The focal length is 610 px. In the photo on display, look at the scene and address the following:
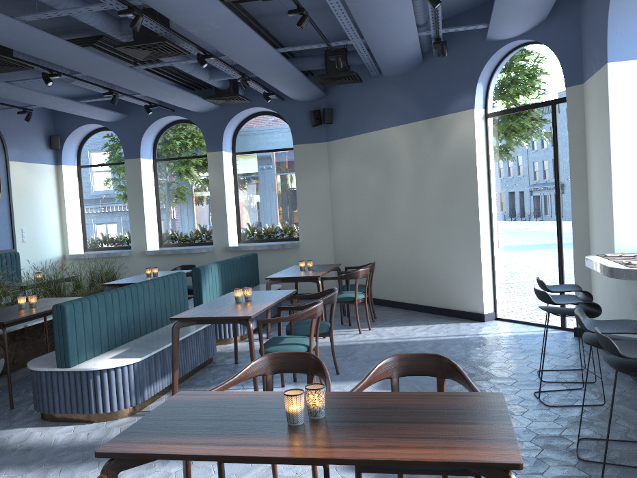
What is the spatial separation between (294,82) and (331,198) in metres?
2.31

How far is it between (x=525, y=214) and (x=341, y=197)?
11.6ft

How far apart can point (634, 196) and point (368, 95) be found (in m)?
4.77

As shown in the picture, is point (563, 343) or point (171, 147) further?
point (171, 147)

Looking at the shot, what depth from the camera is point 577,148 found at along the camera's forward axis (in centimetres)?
639

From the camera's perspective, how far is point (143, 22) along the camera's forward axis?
19.5 feet

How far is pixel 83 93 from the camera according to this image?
11.0 metres

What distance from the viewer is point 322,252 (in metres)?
10.5

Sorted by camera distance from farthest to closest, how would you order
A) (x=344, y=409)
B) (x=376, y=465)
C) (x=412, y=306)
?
1. (x=412, y=306)
2. (x=344, y=409)
3. (x=376, y=465)

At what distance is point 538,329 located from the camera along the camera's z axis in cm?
702

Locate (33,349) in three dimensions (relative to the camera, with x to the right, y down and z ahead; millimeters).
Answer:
(-3243, 1258, 6900)

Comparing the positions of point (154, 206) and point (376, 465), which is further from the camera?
point (154, 206)

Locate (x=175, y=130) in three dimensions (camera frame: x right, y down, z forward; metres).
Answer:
(-2.68, -2.05, 11.42)

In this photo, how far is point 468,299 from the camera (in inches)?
310

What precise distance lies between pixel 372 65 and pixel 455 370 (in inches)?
244

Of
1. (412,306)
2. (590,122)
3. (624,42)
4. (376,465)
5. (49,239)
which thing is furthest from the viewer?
(49,239)

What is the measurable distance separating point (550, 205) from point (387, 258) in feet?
9.36

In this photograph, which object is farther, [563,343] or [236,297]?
[563,343]

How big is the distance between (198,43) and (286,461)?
7.28m

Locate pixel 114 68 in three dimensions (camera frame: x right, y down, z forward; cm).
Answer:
(-249, -208, 741)

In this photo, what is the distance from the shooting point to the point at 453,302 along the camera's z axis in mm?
8102

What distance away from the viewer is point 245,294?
18.4ft

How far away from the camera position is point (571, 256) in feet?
22.3
